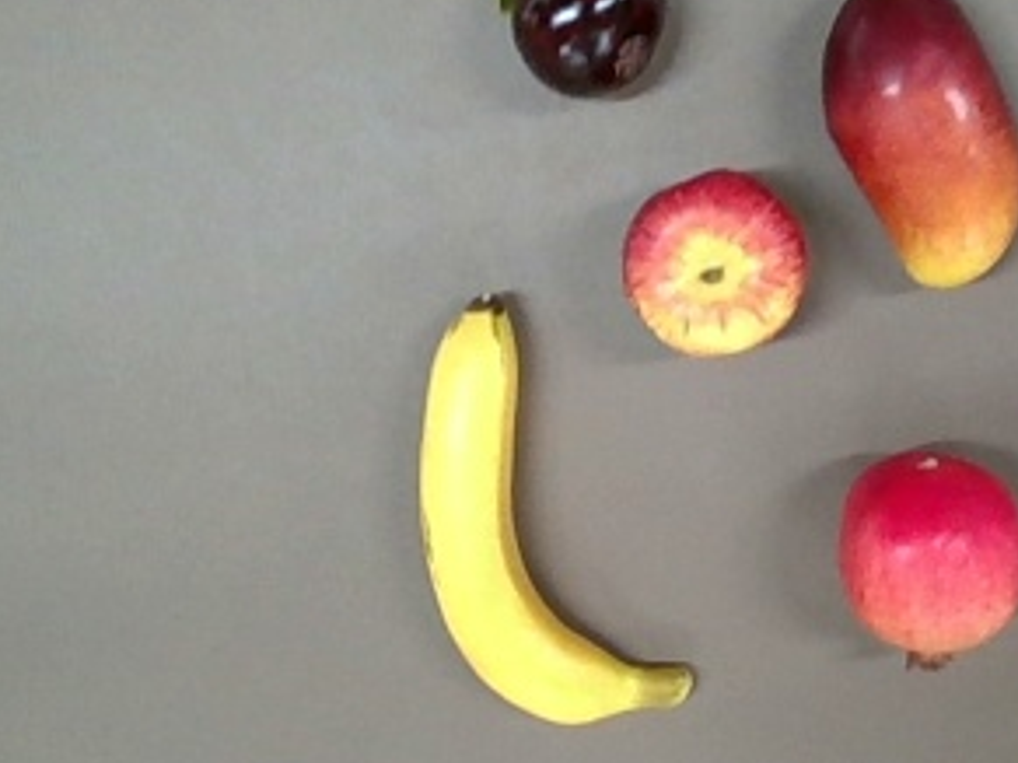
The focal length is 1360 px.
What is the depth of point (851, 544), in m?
0.535
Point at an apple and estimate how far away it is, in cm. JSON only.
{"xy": [711, 250], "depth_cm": 51.3}
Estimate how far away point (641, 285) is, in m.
0.519
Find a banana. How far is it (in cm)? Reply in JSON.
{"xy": [526, 652], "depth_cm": 56.9}
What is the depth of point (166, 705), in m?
0.619
